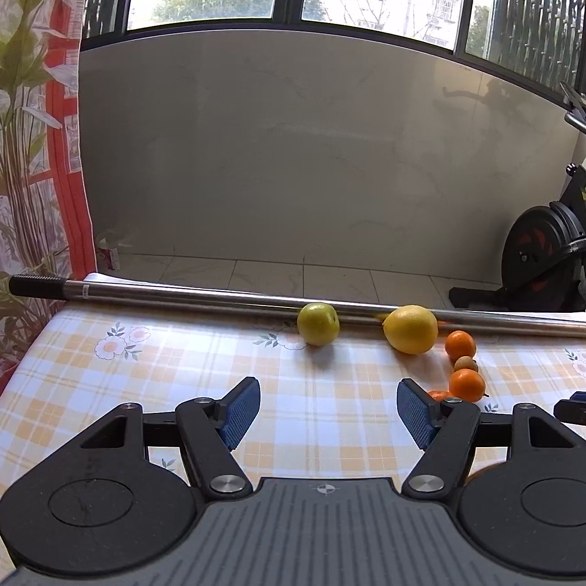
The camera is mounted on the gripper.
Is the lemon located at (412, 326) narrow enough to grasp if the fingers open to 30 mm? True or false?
false
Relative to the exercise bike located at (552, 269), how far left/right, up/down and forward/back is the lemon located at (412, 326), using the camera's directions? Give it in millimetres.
747 left; 153 down; 689 back
